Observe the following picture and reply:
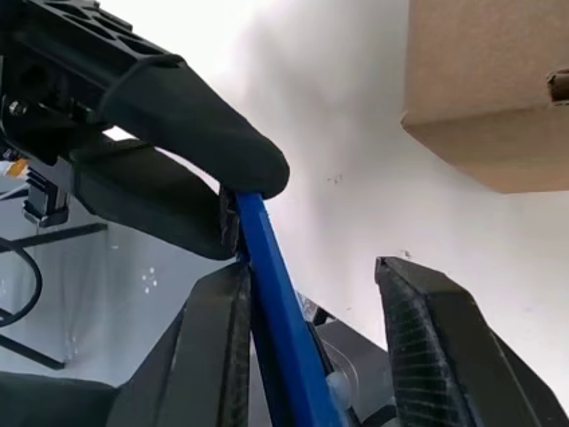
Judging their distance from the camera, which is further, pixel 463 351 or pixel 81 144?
pixel 81 144

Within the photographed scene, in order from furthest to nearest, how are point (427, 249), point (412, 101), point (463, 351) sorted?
point (427, 249) → point (412, 101) → point (463, 351)

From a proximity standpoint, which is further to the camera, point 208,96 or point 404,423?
point 208,96

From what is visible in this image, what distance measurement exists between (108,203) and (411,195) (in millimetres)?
95

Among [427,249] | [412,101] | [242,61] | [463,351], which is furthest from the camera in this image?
[242,61]

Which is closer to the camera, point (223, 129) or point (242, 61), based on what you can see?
point (223, 129)

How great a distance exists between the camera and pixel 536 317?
0.14 meters

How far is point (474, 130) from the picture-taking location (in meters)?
0.11

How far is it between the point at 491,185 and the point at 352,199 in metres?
0.05

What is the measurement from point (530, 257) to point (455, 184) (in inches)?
1.25

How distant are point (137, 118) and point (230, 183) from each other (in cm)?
2.5

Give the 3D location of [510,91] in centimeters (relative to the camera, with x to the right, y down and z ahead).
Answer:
(4.2, -2.3, 9.8)

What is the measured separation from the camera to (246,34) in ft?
0.80

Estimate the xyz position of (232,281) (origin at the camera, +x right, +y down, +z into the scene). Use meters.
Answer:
(-0.009, 0.011, 0.089)

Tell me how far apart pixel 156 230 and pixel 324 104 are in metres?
0.10

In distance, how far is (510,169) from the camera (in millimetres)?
131

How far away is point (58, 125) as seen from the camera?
6.07 inches

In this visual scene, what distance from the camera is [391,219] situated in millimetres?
177

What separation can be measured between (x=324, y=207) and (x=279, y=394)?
0.387 feet

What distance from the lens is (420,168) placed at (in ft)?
0.57

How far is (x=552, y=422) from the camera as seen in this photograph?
6.0 cm

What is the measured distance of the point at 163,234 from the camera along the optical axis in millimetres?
130

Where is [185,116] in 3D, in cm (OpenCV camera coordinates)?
(-2.2, -2.2, 11.9)
